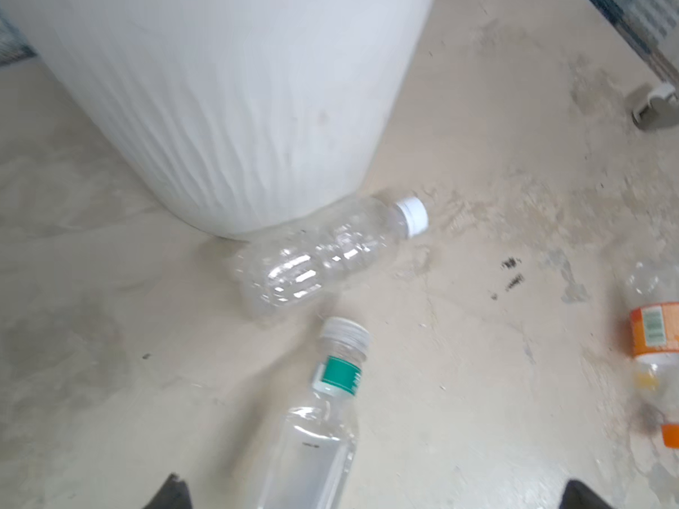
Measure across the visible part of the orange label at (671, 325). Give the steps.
Real span ≈ 4.1 cm
Opposite edges: (671, 302), (672, 352)
Span in pixels = √((672 - 671)² + (352 - 302)²) = 50 px
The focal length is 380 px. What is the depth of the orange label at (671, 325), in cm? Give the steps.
Depth = focal length × real span / span in pixels = 380 × 4.1 / 50 = 31.2 cm
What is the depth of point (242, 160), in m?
0.211
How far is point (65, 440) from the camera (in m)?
0.266
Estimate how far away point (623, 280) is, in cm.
39.3
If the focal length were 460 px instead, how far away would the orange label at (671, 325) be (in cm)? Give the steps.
Depth = focal length × real span / span in pixels = 460 × 4.1 / 50 = 37.7 cm
